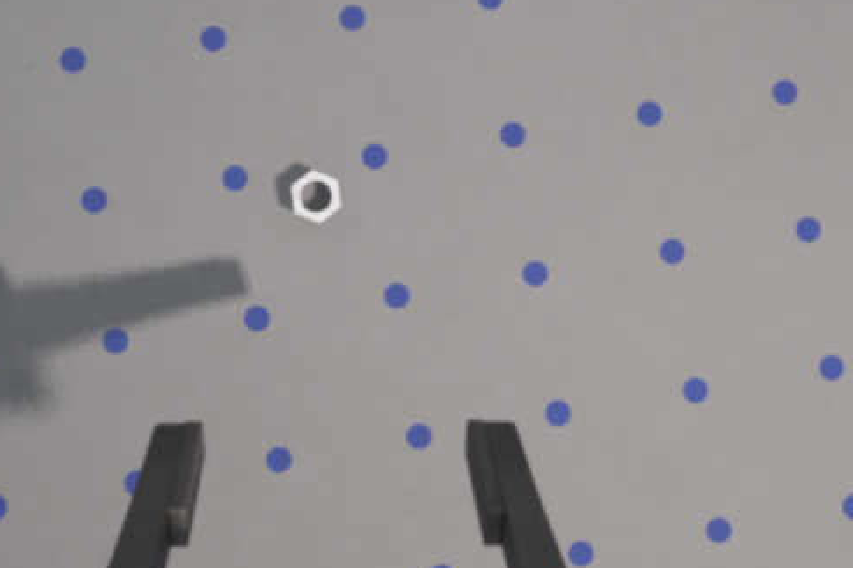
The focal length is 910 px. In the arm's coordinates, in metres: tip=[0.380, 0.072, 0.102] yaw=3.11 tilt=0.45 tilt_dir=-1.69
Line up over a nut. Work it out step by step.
Nut: pixel (333, 196)
Going straight down, the gripper lands at: (322, 368)
Error right in the picture ≈ 0.002 m
Error up in the picture ≈ 0.036 m
Picture right, in the arm's axes = (cos(yaw), sin(yaw)) = (cos(3.11), sin(3.11)) = (-1.000, 0.032)
Picture up, in the arm's axes = (-sin(yaw), cos(yaw)) = (-0.032, -1.000)
Move = error right × picture right + error up × picture up = 0.002 × (-1.000, 0.032) + 0.036 × (-0.032, -1.000) = (-0.003, -0.036) m
New position = tip + move = (0.380, 0.072) + (-0.003, -0.036) = (0.377, 0.036) m
Length of the move = √((-0.003)² + (-0.036)²) = 0.036 m
Lined up to begin with (within 0.02 m)? 0.036 ≥ 0.02, so no
